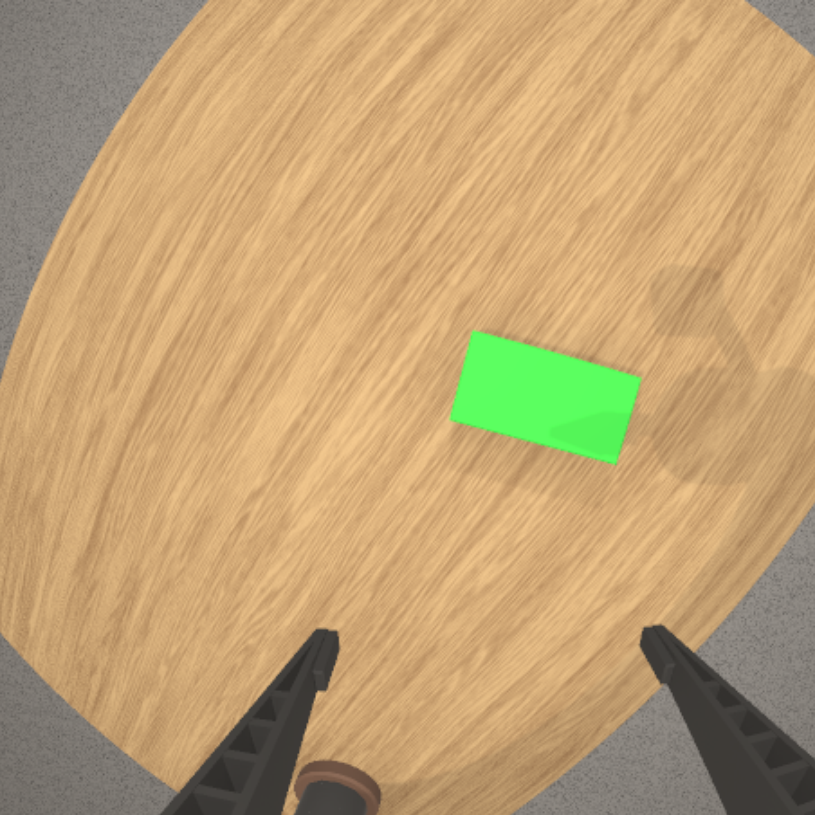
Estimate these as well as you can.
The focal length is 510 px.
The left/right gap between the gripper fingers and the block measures 0.051 m right.
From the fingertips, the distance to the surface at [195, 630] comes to 0.419 m.
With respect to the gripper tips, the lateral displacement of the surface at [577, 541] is 0.087 m right.
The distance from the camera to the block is 0.319 m.
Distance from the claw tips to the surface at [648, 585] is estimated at 0.314 m.
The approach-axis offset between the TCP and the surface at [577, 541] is 0.252 m.
